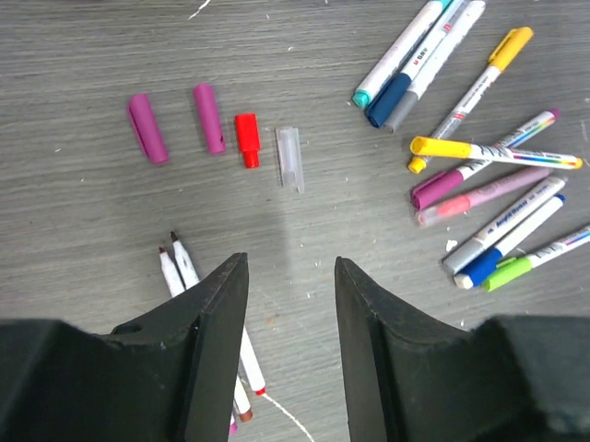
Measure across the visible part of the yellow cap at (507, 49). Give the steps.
Actual span ≈ 4.0 cm
Edges: (493, 66), (527, 26)
Span in the image = √((527 - 493)² + (66 - 26)²) = 52 px
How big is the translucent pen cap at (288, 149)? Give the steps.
Actual span ≈ 4.0 cm
Edges: (286, 127), (294, 188)
Span in the image = √((294 - 286)² + (188 - 127)²) = 62 px
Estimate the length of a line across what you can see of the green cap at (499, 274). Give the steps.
Actual span ≈ 4.2 cm
Edges: (482, 284), (528, 259)
Span in the image = √((528 - 482)² + (284 - 259)²) = 52 px
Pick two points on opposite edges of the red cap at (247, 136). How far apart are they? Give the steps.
Actual span ≈ 3.3 cm
Edges: (244, 115), (252, 167)
Span in the image = √((252 - 244)² + (167 - 115)²) = 53 px
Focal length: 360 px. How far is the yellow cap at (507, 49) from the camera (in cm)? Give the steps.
Depth = focal length × actual span / span in the image = 360 × 4.0 / 52 = 27.7 cm
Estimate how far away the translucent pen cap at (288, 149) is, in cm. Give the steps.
Depth = focal length × actual span / span in the image = 360 × 4.0 / 62 = 23.2 cm
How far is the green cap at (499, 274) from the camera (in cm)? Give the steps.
Depth = focal length × actual span / span in the image = 360 × 4.2 / 52 = 29.1 cm
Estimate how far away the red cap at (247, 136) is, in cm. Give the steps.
Depth = focal length × actual span / span in the image = 360 × 3.3 / 53 = 22.4 cm
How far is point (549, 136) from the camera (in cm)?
28.8
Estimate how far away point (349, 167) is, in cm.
25.4
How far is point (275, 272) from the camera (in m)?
0.247
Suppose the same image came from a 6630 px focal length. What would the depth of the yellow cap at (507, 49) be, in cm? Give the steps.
Depth = focal length × actual span / span in the image = 6630 × 4.0 / 52 = 510.0 cm
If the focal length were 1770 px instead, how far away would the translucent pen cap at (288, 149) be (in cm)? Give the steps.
Depth = focal length × actual span / span in the image = 1770 × 4.0 / 62 = 114.2 cm
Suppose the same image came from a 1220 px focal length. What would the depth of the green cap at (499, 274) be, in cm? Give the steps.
Depth = focal length × actual span / span in the image = 1220 × 4.2 / 52 = 98.5 cm
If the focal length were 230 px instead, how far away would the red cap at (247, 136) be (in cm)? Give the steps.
Depth = focal length × actual span / span in the image = 230 × 3.3 / 53 = 14.3 cm
